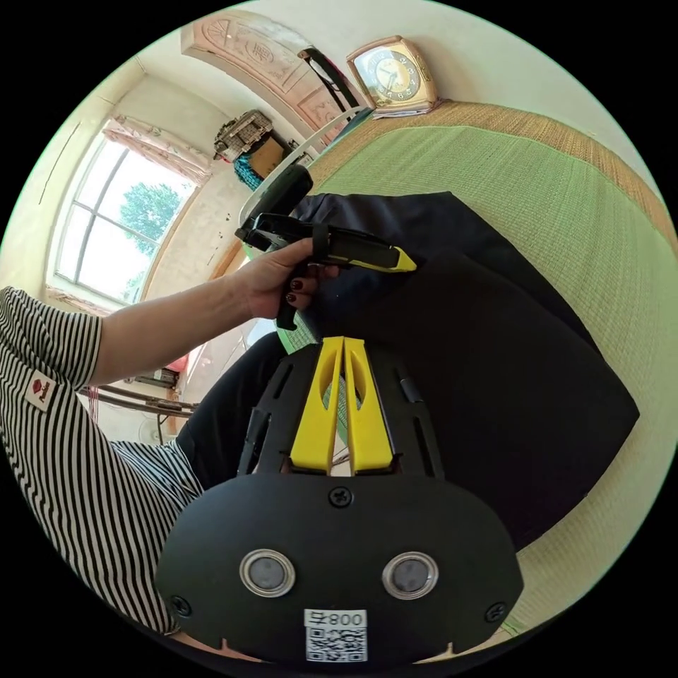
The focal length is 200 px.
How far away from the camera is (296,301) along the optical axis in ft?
0.69

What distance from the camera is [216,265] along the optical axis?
257.6cm

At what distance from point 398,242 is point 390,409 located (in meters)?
0.25

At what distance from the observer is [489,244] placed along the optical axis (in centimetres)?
17.8

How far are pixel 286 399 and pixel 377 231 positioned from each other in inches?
11.40

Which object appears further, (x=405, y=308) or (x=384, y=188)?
(x=384, y=188)

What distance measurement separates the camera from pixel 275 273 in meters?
0.18

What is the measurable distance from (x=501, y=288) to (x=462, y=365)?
0.10m

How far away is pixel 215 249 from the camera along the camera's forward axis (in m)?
2.40

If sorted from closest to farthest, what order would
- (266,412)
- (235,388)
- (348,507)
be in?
1. (348,507)
2. (266,412)
3. (235,388)

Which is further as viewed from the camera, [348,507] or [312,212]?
[312,212]

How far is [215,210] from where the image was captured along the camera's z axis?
1.98 meters

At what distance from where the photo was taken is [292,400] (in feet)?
0.26

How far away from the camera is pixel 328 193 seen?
36.6 cm

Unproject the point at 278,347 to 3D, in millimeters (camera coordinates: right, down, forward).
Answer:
(-109, 2, 336)

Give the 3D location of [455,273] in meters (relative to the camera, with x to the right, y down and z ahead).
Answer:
(0.129, -0.081, 0.192)

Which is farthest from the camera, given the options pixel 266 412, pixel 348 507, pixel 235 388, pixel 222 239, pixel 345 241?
pixel 222 239

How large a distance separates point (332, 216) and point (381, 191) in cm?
12.5

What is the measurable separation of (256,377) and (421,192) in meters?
0.44

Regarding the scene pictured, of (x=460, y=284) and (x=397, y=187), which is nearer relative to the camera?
(x=460, y=284)

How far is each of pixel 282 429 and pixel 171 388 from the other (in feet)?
13.38

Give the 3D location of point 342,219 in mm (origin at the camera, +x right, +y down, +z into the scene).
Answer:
(3, -232, 322)

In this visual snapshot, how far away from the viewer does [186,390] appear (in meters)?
2.42
